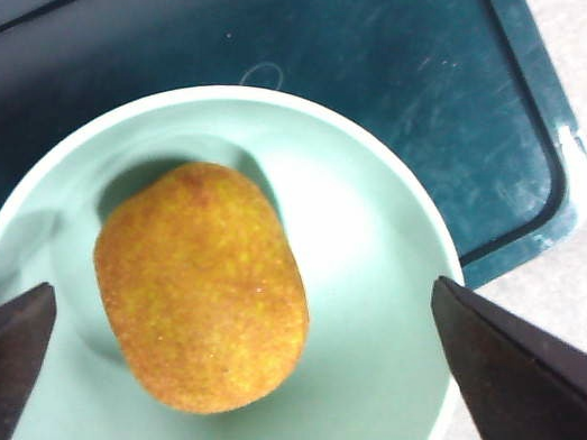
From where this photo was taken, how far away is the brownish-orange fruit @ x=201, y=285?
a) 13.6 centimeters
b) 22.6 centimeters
a)
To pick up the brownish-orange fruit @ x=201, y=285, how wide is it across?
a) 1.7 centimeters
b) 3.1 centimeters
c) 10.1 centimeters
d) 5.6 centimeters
d)
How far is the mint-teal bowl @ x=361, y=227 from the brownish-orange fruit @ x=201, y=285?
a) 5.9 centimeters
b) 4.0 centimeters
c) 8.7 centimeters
a)
